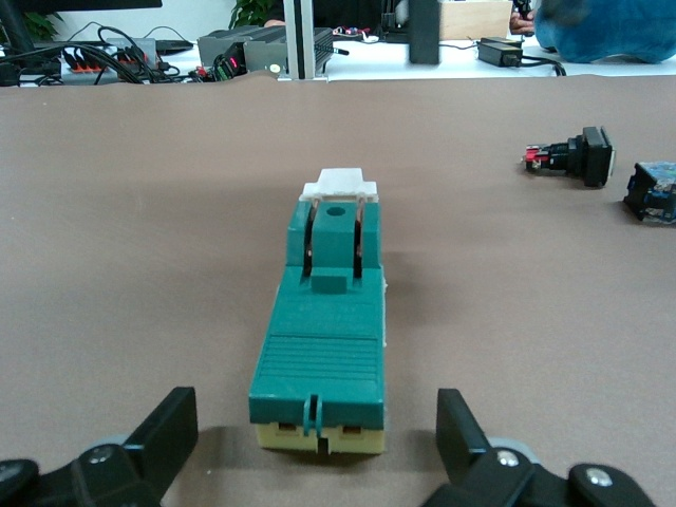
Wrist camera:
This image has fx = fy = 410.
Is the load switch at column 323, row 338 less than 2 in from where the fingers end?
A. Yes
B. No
A
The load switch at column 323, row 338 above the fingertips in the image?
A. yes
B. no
A
